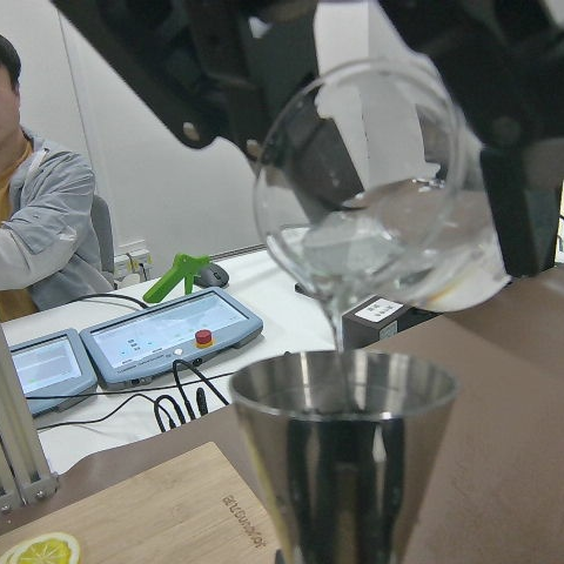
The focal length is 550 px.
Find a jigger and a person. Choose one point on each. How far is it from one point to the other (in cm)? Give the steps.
Jigger: pixel (342, 460), depth ~ 9.6 cm
Person: pixel (7, 225), depth ~ 112.4 cm
Gap in the image plane ~ 62.1 cm
Depth gap = 112.4 - 9.6 = 102.8 cm
Distance = sqrt(gap in the image plane**2 + depth gap**2) = sqrt(62.1**2 + 102.8**2) = 120.1 cm
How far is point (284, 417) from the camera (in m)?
0.098
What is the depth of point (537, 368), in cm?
71.4
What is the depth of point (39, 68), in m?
2.162
